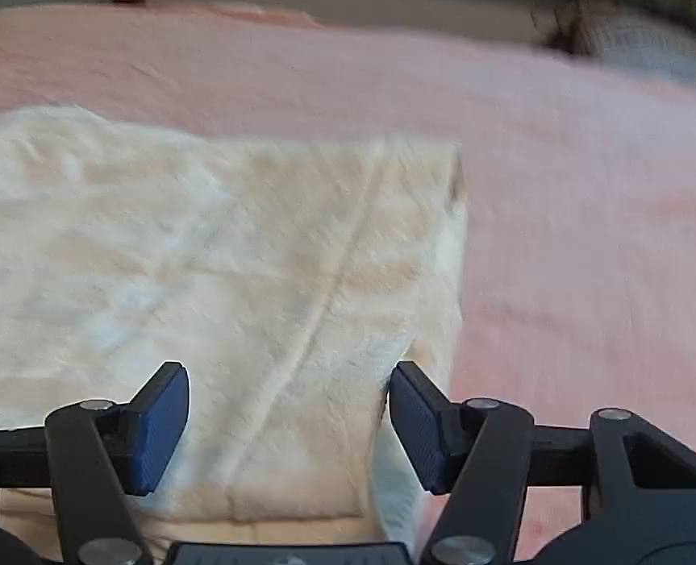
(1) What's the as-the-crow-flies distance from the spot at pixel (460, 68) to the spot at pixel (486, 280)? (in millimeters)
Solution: 306 millimeters
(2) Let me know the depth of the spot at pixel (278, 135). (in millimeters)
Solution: 376 millimeters
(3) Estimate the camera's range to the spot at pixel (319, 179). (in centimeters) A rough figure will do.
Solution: 25 centimeters
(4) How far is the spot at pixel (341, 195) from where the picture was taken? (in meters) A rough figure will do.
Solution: 0.24 meters
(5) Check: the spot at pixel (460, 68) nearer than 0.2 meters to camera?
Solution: no
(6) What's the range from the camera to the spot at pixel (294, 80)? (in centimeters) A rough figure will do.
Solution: 45 centimeters
